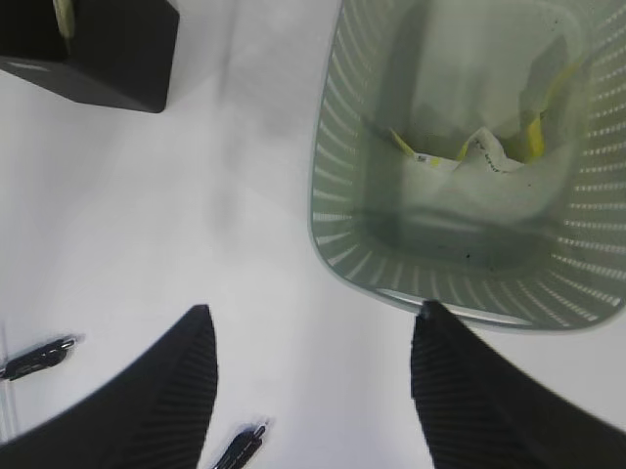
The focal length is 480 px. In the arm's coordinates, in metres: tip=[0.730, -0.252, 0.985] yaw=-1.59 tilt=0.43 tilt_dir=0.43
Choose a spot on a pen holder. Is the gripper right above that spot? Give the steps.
Pen holder: at (98, 48)
Going straight down, the gripper lands at: (355, 252)
Gap right in the image ≈ -0.138 m
Gap up in the image ≈ 0.110 m
Image right, in the arm's axes = (cos(yaw), sin(yaw)) = (cos(-1.59), sin(-1.59)) = (-0.019, -1.000)
Image up, in the arm's axes = (-sin(yaw), cos(yaw)) = (1.000, -0.019)
Move = gap right × image right + gap up × image up = -0.138 × (-0.019, -1.000) + 0.110 × (1.000, -0.019) = (0.113, 0.136) m
Goal = tip + move = (0.730, -0.252) + (0.113, 0.136) = (0.843, -0.116) m
Distance to move = √(0.113² + 0.136²) = 0.177 m
Lined up (within 0.02 m)? 0.177 ≥ 0.02, so no
